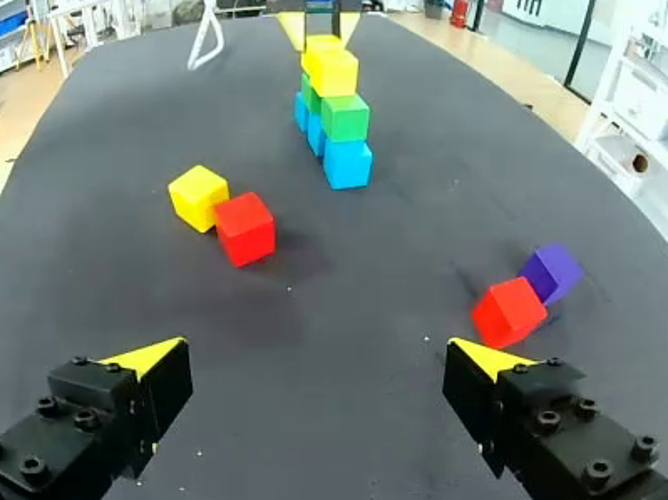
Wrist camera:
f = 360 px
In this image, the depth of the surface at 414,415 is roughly 16.4 centimeters.
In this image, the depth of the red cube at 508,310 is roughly 17.6 centimeters.
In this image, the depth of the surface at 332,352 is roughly 18.6 centimeters.
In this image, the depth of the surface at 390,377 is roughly 17.8 centimeters.
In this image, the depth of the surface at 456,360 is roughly 10.0 centimeters.
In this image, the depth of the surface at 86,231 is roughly 22.4 centimeters.
